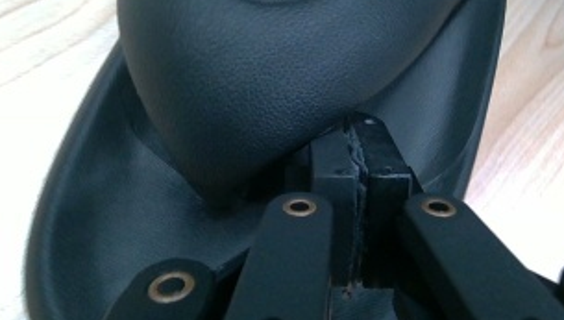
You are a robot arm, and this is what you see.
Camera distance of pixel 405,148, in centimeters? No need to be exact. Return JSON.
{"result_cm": 12}
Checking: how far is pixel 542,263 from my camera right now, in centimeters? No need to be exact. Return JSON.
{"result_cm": 15}
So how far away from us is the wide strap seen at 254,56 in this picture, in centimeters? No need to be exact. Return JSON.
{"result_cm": 8}
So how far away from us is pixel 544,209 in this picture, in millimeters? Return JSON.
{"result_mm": 151}
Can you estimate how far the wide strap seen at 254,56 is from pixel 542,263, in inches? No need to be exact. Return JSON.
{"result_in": 5}
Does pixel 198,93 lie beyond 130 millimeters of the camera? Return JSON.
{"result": false}
